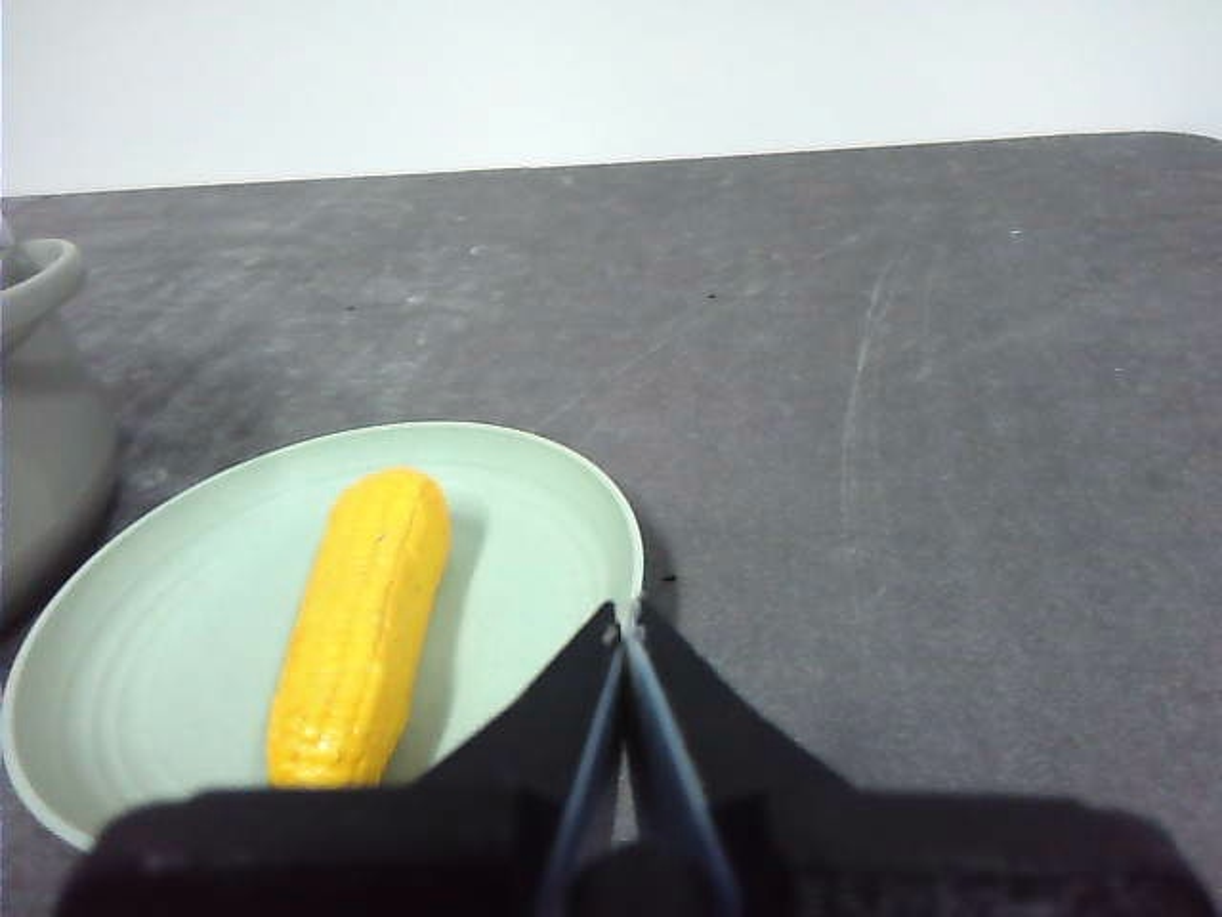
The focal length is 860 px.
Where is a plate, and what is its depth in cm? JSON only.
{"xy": [142, 682], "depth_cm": 28.9}
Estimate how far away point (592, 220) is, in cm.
64.5
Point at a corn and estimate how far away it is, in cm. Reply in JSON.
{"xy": [340, 705], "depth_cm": 23.3}
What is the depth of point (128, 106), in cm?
79.3
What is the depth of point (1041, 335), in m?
0.437
